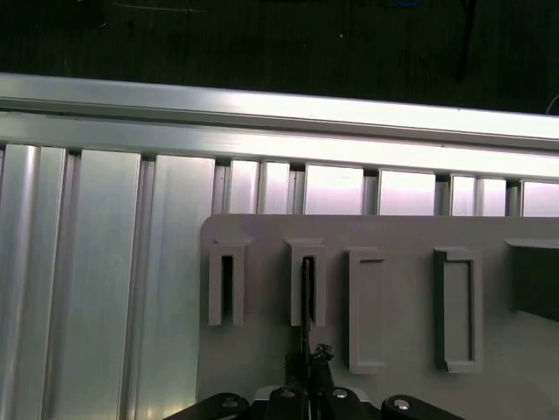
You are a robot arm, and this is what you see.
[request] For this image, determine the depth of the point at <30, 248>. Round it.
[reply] 0.18 m
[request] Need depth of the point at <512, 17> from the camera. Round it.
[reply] 1.02 m
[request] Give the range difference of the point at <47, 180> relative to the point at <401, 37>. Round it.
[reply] -0.82 m
